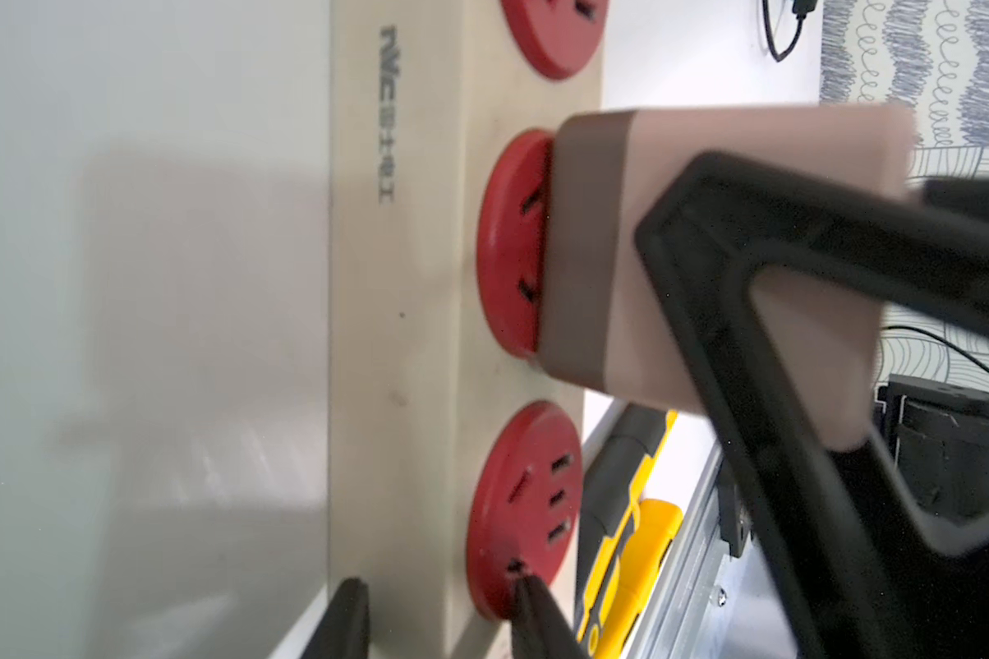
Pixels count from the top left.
the power strip at x=438, y=89 forward distance from tips along the approach axis	1.8 cm
Own-frame vertical end effector shift toward the power strip at x=438, y=89	up
